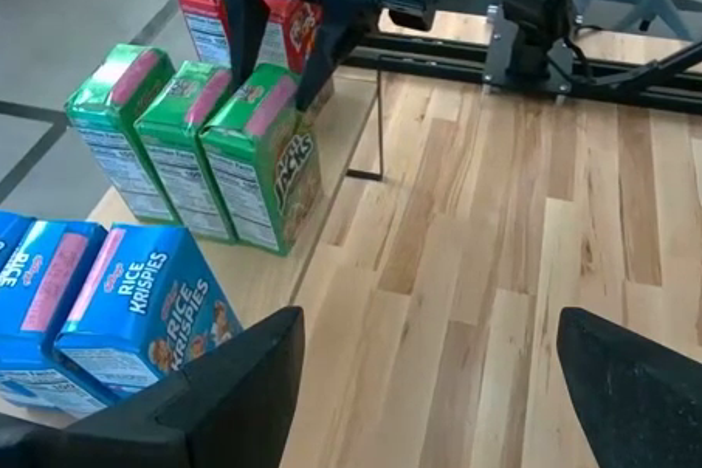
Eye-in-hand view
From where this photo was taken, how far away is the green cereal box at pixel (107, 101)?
32.3cm
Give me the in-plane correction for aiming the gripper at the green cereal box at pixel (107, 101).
19.6cm to the left; 3.2cm up
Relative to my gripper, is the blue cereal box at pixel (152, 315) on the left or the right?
left
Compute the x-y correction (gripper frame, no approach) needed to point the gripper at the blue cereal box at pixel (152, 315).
12.5cm to the left; 5.8cm down
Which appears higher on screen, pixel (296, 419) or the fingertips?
the fingertips
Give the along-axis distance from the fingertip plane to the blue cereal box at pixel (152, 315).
11.5cm
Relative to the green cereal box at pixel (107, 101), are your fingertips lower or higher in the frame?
lower
